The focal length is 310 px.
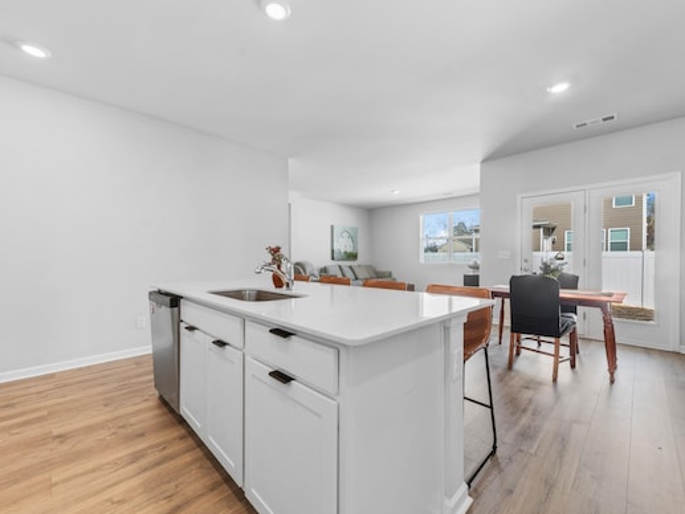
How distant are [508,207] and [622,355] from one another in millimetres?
2296

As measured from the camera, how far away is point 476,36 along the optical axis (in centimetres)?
211

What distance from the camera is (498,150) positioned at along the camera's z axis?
4.40 m

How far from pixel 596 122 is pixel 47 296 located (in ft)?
19.2

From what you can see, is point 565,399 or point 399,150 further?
point 399,150

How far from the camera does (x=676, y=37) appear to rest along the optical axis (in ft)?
6.90

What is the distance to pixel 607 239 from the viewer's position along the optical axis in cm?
390

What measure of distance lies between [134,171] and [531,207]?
5065 mm

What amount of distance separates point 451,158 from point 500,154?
69 cm

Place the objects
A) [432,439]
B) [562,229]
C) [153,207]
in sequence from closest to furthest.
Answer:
1. [432,439]
2. [153,207]
3. [562,229]

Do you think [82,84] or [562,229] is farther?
[562,229]

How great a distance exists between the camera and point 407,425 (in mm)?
1086

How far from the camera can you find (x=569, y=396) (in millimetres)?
2382

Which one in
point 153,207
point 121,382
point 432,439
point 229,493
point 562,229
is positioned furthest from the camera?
point 562,229

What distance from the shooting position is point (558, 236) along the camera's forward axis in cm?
425

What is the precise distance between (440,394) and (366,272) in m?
7.54

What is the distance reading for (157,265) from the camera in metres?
3.48

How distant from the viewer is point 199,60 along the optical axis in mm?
2444

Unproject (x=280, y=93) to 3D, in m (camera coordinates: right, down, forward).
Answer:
(-0.58, -1.53, 2.93)

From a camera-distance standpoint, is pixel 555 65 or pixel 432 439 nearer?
pixel 432 439

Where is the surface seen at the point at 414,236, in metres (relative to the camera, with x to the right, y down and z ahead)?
(2.02, -0.58, 8.77)

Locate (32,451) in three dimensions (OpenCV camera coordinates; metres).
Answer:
(-1.70, 1.07, 1.76)

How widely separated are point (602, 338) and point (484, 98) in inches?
133
